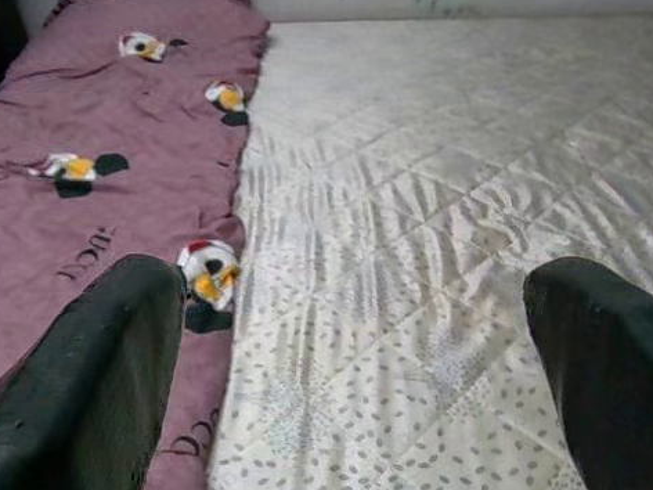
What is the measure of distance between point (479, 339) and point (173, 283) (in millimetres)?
511

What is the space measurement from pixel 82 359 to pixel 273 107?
0.976m

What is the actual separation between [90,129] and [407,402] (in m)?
0.679

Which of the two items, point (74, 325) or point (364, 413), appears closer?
point (74, 325)

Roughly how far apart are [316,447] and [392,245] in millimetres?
285

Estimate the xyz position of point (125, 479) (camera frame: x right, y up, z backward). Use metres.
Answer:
(-0.026, -0.031, -0.073)

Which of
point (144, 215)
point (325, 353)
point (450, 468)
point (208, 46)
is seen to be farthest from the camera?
point (208, 46)

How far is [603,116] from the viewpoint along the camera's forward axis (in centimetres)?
95.9

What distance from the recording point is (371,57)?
3.909 feet

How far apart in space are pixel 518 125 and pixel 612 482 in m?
0.929

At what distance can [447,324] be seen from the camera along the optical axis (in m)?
0.583

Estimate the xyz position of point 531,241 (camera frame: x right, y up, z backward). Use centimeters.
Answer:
(24.9, 0.4, -69.1)

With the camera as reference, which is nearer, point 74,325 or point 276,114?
point 74,325

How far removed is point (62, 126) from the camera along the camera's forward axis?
2.985 ft

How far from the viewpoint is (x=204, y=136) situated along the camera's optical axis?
88.5cm

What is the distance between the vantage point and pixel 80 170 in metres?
0.802

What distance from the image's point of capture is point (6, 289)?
1.982ft

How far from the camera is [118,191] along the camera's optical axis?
0.759 metres

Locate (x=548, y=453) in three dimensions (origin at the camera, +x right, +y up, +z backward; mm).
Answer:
(182, -171, -467)

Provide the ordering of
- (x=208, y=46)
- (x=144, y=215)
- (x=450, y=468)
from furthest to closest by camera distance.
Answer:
1. (x=208, y=46)
2. (x=144, y=215)
3. (x=450, y=468)

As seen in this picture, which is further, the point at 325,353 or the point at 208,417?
the point at 325,353

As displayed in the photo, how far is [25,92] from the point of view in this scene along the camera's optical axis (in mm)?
1011

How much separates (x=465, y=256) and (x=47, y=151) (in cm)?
63.2
